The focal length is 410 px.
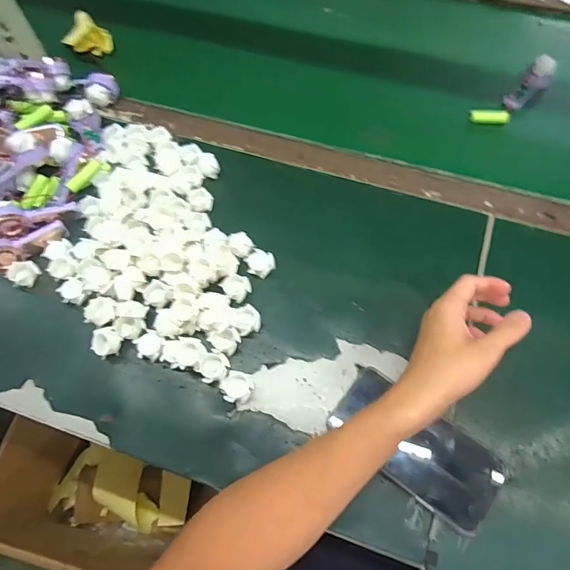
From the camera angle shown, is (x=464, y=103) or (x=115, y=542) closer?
(x=464, y=103)

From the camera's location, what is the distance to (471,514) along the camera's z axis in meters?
0.364

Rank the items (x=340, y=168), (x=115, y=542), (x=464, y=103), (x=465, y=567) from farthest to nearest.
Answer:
(x=115, y=542)
(x=464, y=103)
(x=340, y=168)
(x=465, y=567)

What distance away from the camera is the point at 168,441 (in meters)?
0.423

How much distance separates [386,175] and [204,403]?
36.3 cm

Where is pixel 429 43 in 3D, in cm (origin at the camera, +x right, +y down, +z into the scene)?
(24.4, -40.6, 69.3)

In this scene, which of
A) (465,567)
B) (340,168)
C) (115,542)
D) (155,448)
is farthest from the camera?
(115,542)

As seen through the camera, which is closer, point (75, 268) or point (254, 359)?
point (254, 359)

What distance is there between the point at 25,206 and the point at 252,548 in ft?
1.574

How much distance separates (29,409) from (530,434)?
522 mm

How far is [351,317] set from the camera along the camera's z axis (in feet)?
1.528

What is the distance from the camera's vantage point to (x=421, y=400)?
12.47 inches

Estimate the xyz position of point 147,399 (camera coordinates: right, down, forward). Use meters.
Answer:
(-0.145, 0.122, 0.450)

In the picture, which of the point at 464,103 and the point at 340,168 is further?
the point at 464,103

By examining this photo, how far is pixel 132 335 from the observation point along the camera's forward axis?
46.5 centimetres

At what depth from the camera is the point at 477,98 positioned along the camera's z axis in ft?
2.145

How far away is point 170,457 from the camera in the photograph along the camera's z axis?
1.355 ft

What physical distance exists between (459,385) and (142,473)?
878 mm

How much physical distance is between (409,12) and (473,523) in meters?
0.780

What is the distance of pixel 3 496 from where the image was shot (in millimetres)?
793

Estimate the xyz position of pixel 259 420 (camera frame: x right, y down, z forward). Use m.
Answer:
(-0.026, 0.140, 0.427)

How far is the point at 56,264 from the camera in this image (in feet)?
1.667

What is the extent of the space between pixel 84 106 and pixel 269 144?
255mm
